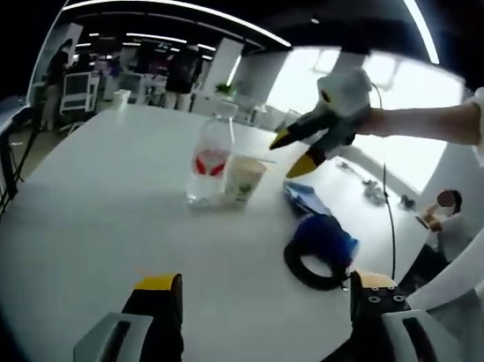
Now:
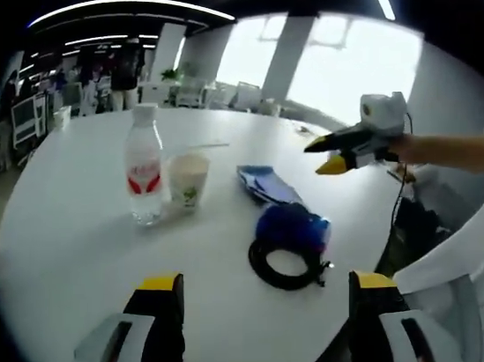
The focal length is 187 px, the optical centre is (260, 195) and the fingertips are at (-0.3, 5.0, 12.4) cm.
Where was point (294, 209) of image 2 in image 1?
[330, 222]
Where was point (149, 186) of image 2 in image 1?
[213, 170]
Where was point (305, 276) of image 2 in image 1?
[331, 279]
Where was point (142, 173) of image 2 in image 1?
[212, 157]
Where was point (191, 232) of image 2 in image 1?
[237, 222]
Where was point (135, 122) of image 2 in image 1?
[216, 114]
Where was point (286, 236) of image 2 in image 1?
[319, 244]
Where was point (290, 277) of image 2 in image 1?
[319, 277]
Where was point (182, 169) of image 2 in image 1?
[243, 166]
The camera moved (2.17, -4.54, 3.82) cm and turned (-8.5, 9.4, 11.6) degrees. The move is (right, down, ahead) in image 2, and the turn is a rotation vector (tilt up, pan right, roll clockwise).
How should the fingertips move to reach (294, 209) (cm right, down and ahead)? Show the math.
Same point in image 1: (330, 222)
Lens distortion: small
With the camera's turn undone = (330, 222) rotated by (8.5, -9.4, -11.6) degrees = (298, 183)
Parallax in y = 183 - 209 = -26 px
Pixels from centre = 183 - 195 = -12 px
Depth = (focal length × move down - pixels from centre × move ahead) / parallax = (187 × (-4.54) - (-12) × 3.82) / (-26) = (-848.98 - (-45.84)) / (-26) = -803.14 / (-26) = 30.9 cm
Right of the camera = (x - centre x) × depth / focal length = (294 - 260) × 30.9 / 187 = 5.6 cm
Down from the camera = (y - centre y) × depth / focal length = (209 - 195) × 30.9 / 187 = 2.3 cm
From the fingertips = (right, down, depth) - fingertips = (5.6, 2.3, 30.9) - (-0.3, 5.0, 12.4) = (5.9, -2.7, 18.5) cm
Is that point where the fingertips would close? no
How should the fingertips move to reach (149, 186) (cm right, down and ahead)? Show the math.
Same point in image 1: (213, 170)
Lens distortion: significant, but it mostly cancels in the depth
With the camera's turn undone = (213, 170) rotated by (8.5, -9.4, -11.6) degrees = (169, 153)
Parallax in y = 153 - 186 = -33 px
Pixels from centre = 153 - 195 = -42 px
Depth = (focal length × move down - pixels from centre × move ahead) / parallax = (187 × (-4.54) - (-42) × 3.82) / (-33) = (-848.98 - (-160.44)) / (-33) = -688.54 / (-33) = 20.9 cm
Right of the camera ≈ -14.2 cm
Down from the camera ≈ -1.2 cm
From the fingertips = (right, down, depth) - fingertips = (-14.2, -1.2, 20.9) - (-0.3, 5.0, 12.4) = (-13.9, -6.2, 8.5) cm
Is that point where the fingertips would close? no
